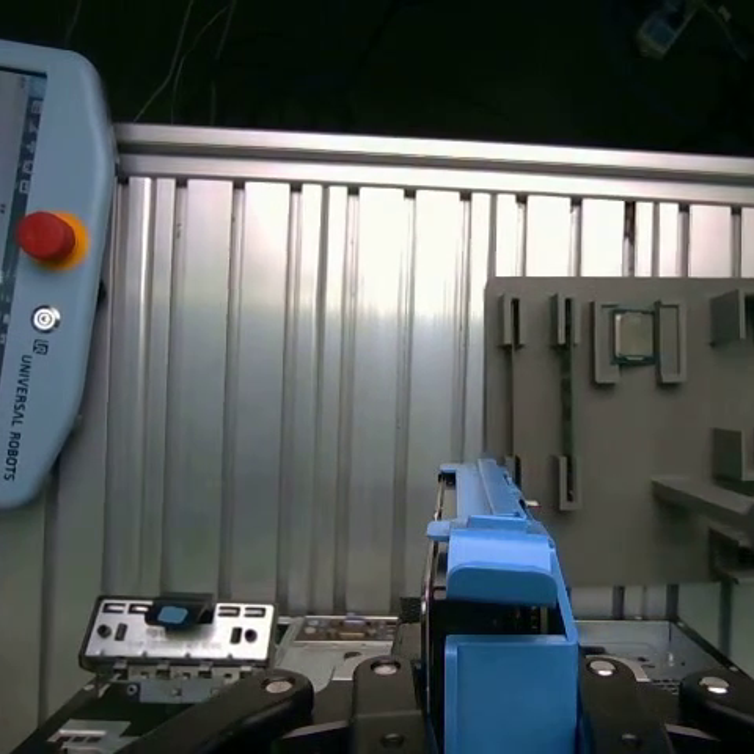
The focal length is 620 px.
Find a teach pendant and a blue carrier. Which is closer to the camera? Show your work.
Teach pendant: at (8, 266), depth ~ 39.2 cm
Blue carrier: at (494, 581), depth ~ 10.2 cm
Comparison: 10.2 < 39.2
Closer to the camera: blue carrier
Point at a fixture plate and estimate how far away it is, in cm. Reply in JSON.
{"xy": [635, 409], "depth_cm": 43.7}
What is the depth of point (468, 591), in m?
0.102
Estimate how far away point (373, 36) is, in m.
1.260
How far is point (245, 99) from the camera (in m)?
1.255
